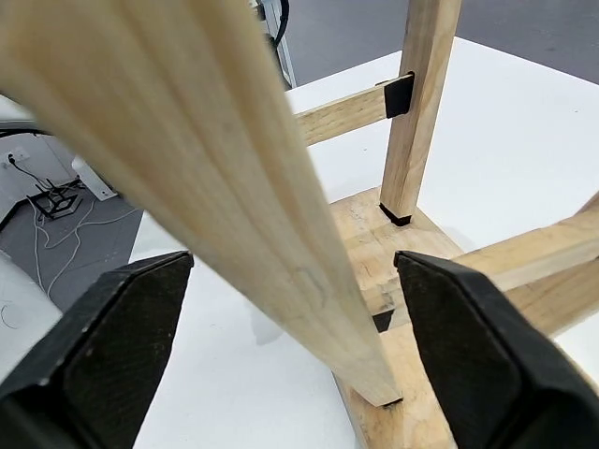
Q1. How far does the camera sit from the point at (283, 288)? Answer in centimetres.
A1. 7.8cm

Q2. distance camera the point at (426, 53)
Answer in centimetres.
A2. 18.9cm

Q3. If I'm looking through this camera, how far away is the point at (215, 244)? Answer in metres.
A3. 0.061m

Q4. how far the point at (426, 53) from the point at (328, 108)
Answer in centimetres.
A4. 7.2cm

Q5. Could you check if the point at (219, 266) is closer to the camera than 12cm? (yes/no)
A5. yes

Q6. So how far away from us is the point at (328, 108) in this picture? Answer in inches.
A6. 7.9in

